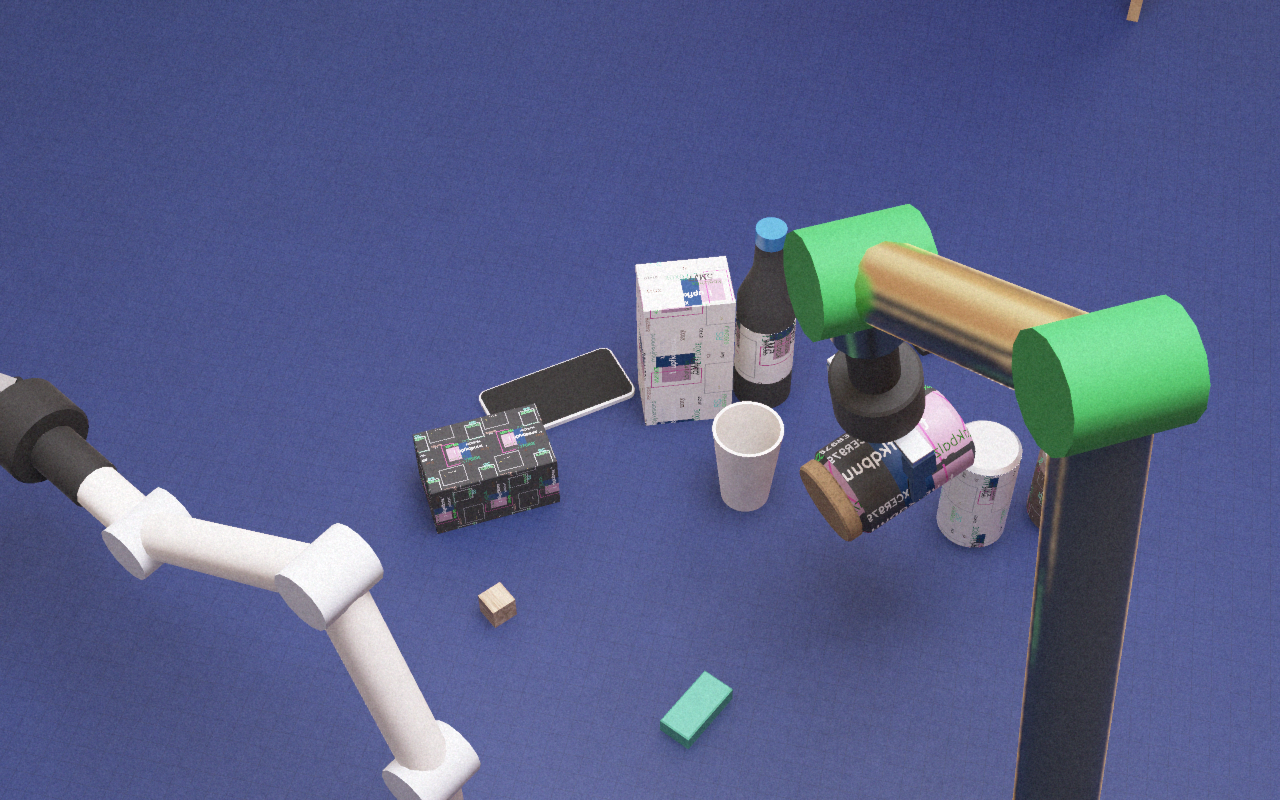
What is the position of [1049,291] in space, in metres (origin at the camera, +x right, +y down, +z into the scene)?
(0.448, -0.119, 1.927)

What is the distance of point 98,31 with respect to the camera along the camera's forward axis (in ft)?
7.36

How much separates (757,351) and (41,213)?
34.06 inches

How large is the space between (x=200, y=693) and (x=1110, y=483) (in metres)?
0.91

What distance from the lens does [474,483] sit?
1.69 m

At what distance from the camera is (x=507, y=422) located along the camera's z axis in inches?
68.16

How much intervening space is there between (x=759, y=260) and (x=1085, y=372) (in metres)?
0.70

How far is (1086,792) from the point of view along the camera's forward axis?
1.25 m

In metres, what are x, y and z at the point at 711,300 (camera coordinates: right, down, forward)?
(0.068, -0.095, 1.687)

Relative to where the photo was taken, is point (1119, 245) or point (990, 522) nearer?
point (990, 522)

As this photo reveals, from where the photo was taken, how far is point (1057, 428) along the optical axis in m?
1.03

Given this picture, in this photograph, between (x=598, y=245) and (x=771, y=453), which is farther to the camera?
(x=598, y=245)

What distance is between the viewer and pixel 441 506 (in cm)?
169.5

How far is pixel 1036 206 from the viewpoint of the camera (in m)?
2.01

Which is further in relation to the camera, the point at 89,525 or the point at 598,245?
the point at 598,245

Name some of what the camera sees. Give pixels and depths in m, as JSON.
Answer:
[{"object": "block", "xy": [696, 709], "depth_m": 1.575}, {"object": "phone", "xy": [564, 389], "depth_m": 1.834}]

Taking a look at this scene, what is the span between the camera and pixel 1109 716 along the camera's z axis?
1.22 m

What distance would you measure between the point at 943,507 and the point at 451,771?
0.58m
